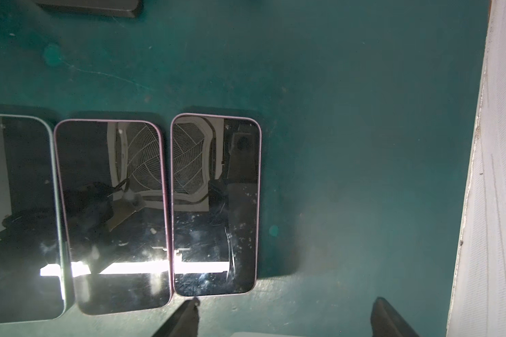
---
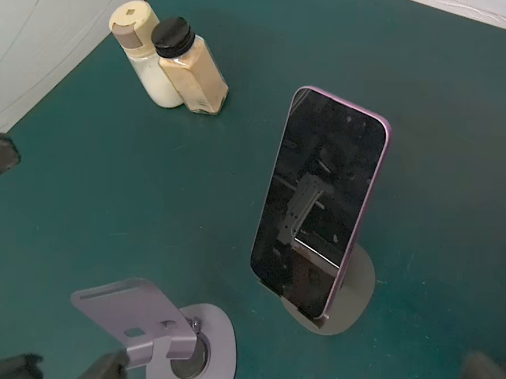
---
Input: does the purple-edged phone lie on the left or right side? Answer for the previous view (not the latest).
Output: left
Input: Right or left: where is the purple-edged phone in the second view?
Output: right
